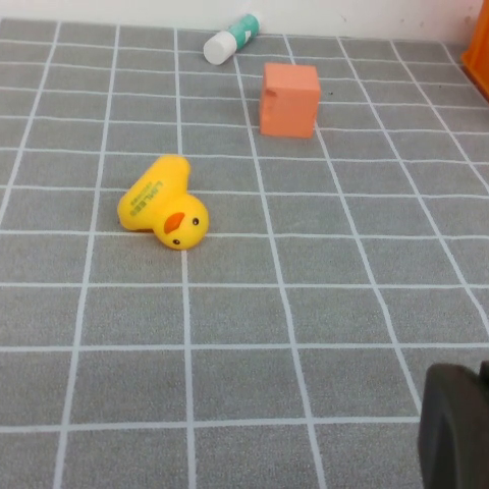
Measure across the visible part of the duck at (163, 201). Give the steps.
True span ≈ 4.4 cm
Edges: (138, 178), (202, 237)
Apparent span = √((202 - 138)² + (237 - 178)²) = 87 px
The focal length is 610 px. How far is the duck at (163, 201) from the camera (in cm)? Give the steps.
Depth = focal length · true span / apparent span = 610 · 4.4 / 87 = 30.9 cm
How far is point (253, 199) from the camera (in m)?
0.37
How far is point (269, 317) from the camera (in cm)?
29.7
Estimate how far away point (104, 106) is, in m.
0.44
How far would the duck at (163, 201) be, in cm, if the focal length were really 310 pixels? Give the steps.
Depth = focal length · true span / apparent span = 310 · 4.4 / 87 = 15.7 cm
